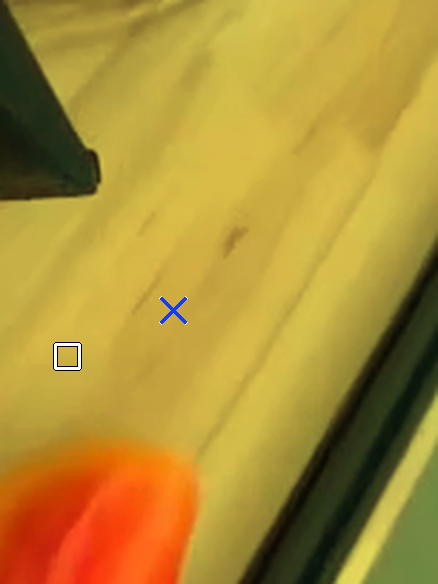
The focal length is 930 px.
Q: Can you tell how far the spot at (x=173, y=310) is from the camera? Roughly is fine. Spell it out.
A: Thirty centimetres
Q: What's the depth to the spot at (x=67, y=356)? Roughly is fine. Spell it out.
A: Twenty-eight centimetres
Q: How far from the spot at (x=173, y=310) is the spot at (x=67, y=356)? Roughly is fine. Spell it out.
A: Four centimetres
